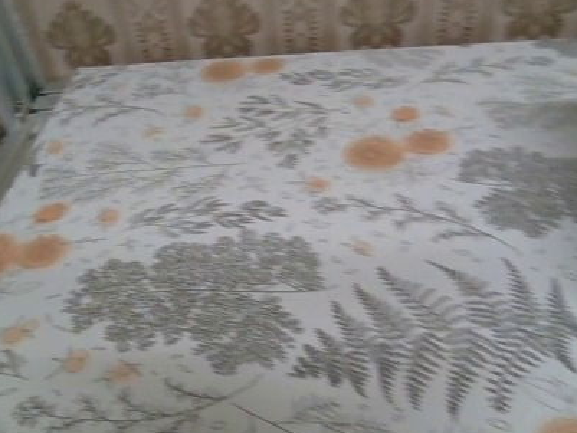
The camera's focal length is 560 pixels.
**Question:** Distance of the surface at (61,137) relative to the surface at (213,402)? Use inches. Roughly is fine. Answer in a sentence.
**Answer:** The vector from the surface at (213,402) to the surface at (61,137) has a length of 11in.

**Question:** Distance of the surface at (573,30) relative to the surface at (448,75)? Use inches. Roughly is fine. Answer in a sentence.
**Answer:** The vector from the surface at (448,75) to the surface at (573,30) has a length of 6in.

**Question:** Distance of the surface at (92,310) relative to the surface at (232,76)? Use inches. Roughly is fine. Answer in a sentence.
**Answer:** The vector from the surface at (232,76) to the surface at (92,310) has a length of 11in.

